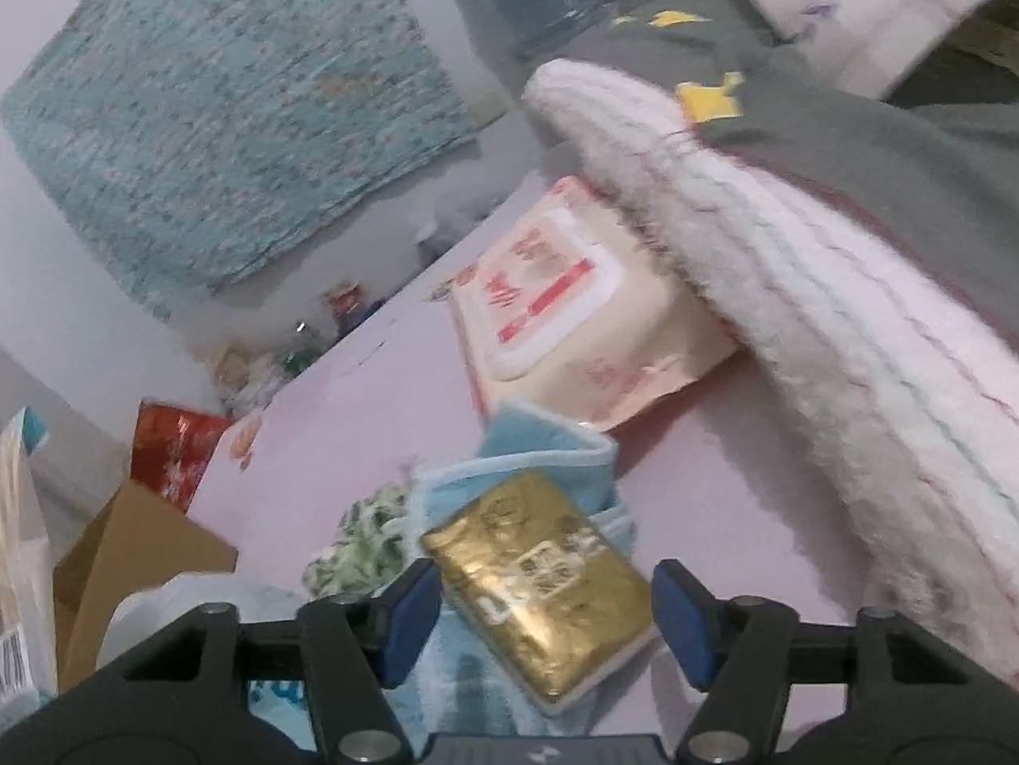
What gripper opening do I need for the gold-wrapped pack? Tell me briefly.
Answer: The true width of the gold-wrapped pack is 0.08m.
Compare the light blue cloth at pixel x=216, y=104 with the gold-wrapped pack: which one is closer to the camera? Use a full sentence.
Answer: From the camera's viewpoint, the closer of the light blue cloth at pixel x=216, y=104 and the gold-wrapped pack is the gold-wrapped pack.
